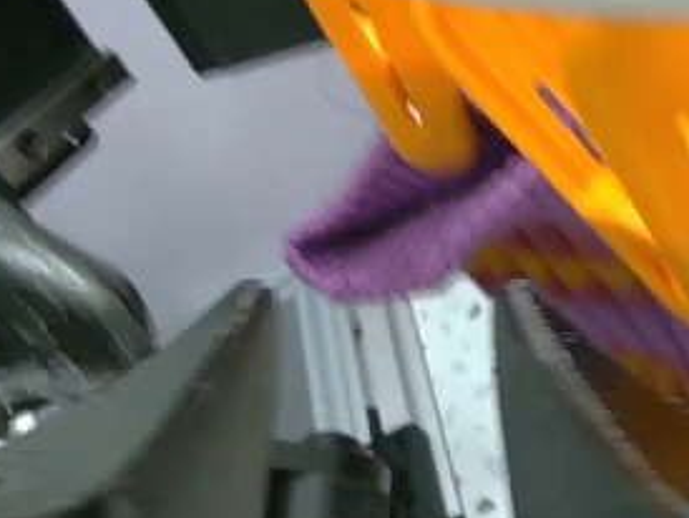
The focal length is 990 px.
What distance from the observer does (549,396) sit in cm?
9.9

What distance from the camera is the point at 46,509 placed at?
0.067 meters

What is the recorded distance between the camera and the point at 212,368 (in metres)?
0.107

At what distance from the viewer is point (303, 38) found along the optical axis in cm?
18.6

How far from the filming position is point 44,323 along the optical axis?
4.56 inches

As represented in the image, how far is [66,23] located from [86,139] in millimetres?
26

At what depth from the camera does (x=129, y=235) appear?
2.501 feet

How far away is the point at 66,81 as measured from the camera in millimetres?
208

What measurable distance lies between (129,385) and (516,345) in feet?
0.151

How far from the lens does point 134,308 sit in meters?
0.117

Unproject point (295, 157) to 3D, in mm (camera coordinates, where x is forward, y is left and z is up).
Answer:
(729, 36, 76)

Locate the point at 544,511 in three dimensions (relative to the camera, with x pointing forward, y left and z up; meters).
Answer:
(0.101, -0.020, -0.025)

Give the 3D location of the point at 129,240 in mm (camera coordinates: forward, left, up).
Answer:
(765, 163, 15)

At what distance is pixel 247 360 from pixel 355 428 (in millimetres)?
559

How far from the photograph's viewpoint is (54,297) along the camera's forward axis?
11.3cm

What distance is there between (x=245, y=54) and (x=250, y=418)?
0.320ft

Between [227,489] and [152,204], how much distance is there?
0.656 metres

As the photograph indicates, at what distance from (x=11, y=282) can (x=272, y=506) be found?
0.384 metres
